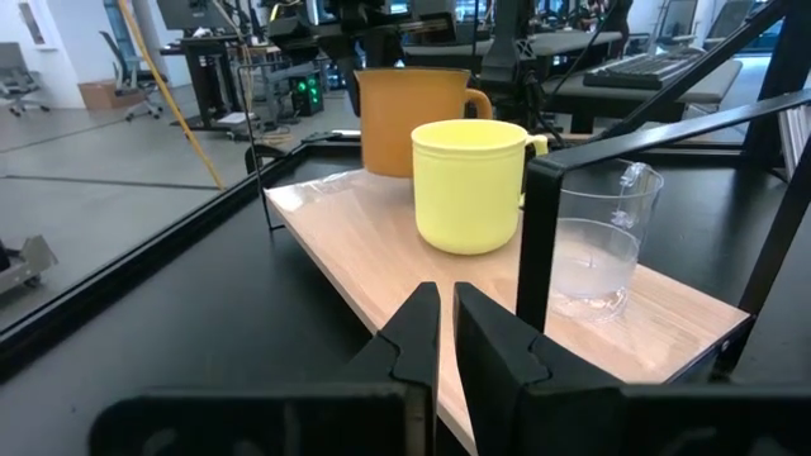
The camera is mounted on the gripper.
fingertips to the handle at [477, 96]: 32.0 centimetres.
vertical aim offset for the yellow cup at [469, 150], gripper frame: Up 1.3 centimetres.
remaining stroke from the fingertips to the yellow cup: 18.4 centimetres.
the yellow cup left or right of hand: Right.
